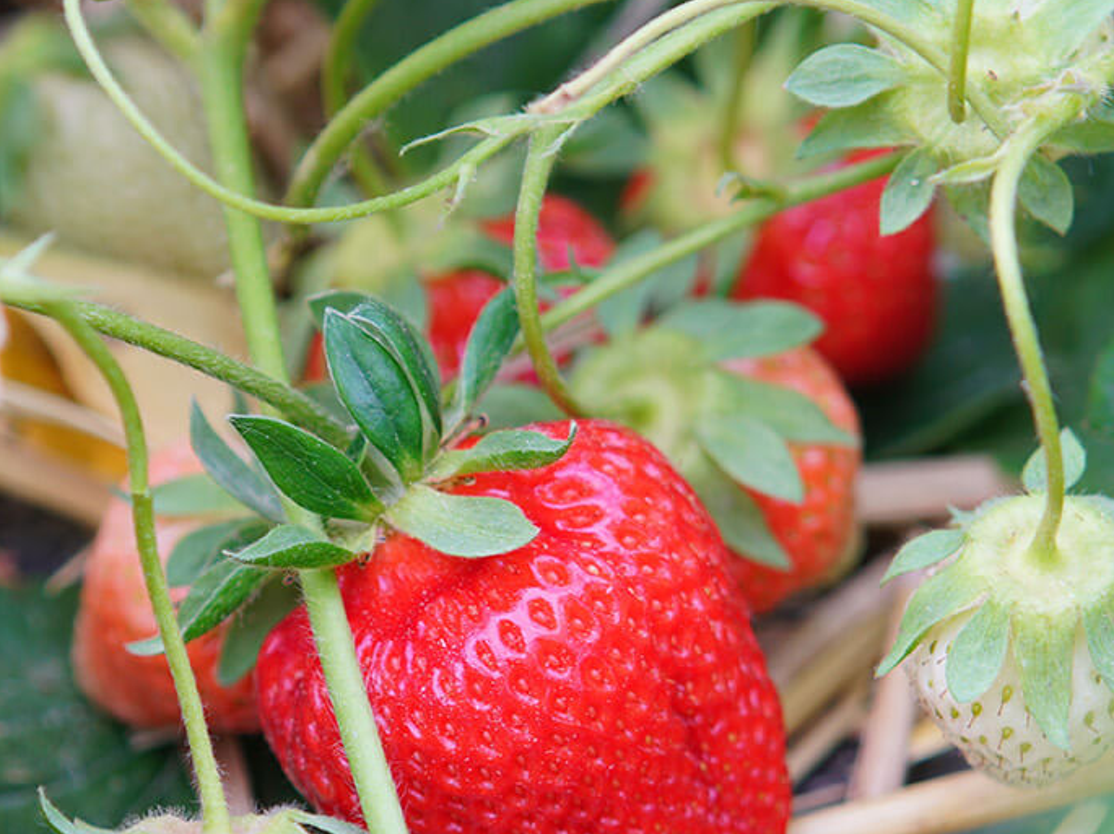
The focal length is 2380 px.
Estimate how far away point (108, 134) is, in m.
0.219
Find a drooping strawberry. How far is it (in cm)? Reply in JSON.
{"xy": [524, 660], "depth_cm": 15.6}
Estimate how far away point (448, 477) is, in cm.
16.0
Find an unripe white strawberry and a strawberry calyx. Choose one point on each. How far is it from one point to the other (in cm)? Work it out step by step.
Unripe white strawberry: at (1043, 626), depth ~ 15.0 cm
Strawberry calyx: at (360, 469), depth ~ 15.6 cm
Difference across the image ~ 4.4 cm
Depth difference = 15.6 - 15.0 = 0.6 cm
Straight-line distance = sqrt(difference across the image**2 + depth difference**2) = sqrt(4.4**2 + 0.6**2) = 4.4 cm
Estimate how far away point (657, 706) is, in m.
0.160
